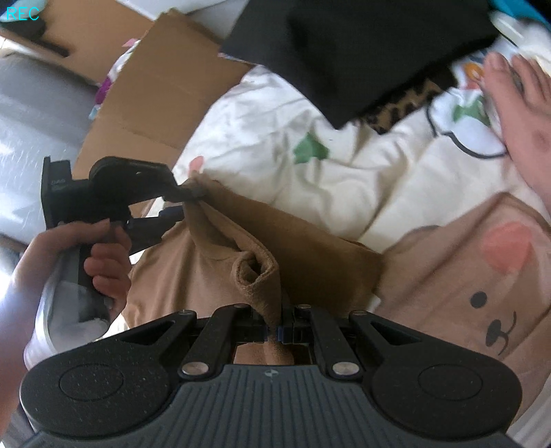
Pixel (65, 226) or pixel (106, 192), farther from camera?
The more distant is pixel (106, 192).
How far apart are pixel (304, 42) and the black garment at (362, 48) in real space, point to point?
My estimate is 5.0 cm.
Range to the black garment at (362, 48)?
It's about 16.2 cm away.
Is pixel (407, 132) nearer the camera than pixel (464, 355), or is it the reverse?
Pretty sure it's pixel (464, 355).
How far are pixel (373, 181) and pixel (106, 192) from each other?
About 20.0 cm, straight-line.
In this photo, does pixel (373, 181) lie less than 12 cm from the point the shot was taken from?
No.
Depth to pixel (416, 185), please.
It's about 15.3 cm away.
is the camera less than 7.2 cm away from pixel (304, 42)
No.
